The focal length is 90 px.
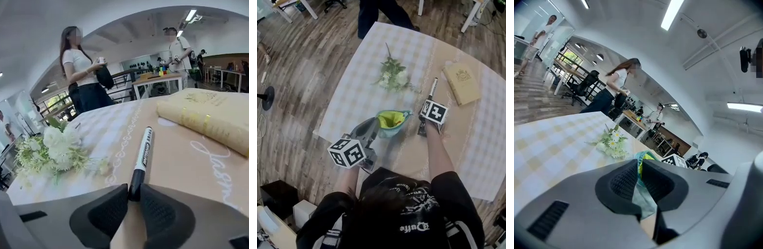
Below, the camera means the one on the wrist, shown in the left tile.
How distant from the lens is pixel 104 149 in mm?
205

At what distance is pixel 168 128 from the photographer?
19.4cm

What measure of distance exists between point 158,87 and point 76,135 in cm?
379.6

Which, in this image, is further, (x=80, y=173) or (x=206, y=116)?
(x=80, y=173)

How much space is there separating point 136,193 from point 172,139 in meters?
0.117

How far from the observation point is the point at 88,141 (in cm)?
26.2

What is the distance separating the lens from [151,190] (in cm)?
7.8

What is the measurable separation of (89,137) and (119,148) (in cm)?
13.0

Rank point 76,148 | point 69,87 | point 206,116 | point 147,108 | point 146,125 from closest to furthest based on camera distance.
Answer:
point 206,116 → point 76,148 → point 146,125 → point 147,108 → point 69,87

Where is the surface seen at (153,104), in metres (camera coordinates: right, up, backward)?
(0.110, 0.078, -0.348)

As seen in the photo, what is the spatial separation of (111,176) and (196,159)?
0.134 meters

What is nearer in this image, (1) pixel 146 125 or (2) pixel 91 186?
(2) pixel 91 186

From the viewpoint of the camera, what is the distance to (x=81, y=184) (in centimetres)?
13.7

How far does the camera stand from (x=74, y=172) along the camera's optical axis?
169 mm

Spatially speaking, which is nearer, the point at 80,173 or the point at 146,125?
the point at 80,173

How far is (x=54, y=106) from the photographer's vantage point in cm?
315.9

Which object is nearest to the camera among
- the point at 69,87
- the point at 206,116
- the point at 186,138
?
the point at 206,116

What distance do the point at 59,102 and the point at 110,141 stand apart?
3682 mm

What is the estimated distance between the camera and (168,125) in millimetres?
205

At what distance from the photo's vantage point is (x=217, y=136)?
10.7cm

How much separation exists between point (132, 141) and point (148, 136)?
0.132 feet

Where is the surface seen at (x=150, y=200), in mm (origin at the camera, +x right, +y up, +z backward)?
(24, -71, -70)

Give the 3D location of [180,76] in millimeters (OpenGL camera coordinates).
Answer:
(797, 743, -1193)
